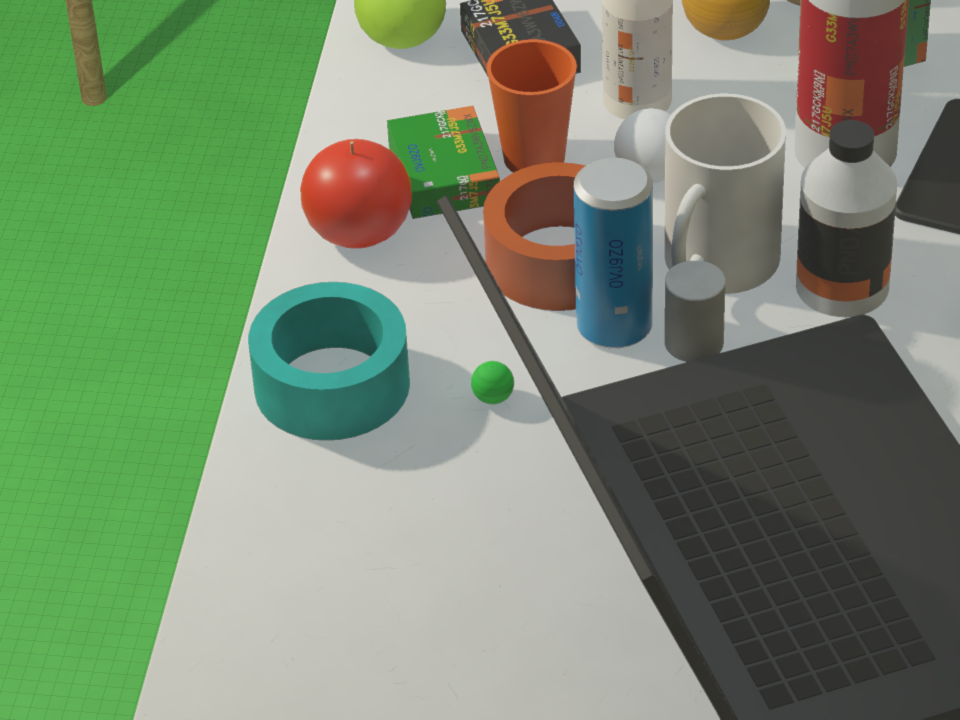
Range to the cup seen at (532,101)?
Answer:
2.16 m
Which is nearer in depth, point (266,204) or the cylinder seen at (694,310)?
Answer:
the cylinder seen at (694,310)
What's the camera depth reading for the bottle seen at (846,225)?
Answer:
2.04 m
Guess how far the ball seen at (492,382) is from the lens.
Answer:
2.02 m
